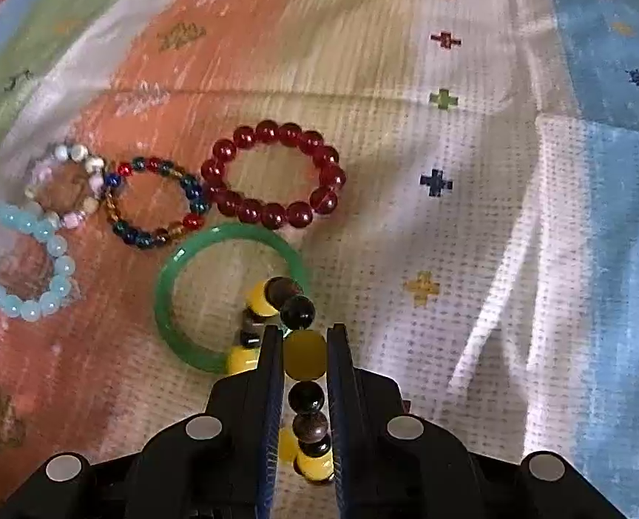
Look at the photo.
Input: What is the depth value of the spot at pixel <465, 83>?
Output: Approx. 24.5cm.
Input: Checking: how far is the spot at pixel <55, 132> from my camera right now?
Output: Approx. 26.7cm.
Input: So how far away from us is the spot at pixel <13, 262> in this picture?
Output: Approx. 22.5cm.
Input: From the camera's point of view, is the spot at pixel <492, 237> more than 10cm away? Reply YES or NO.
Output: YES.
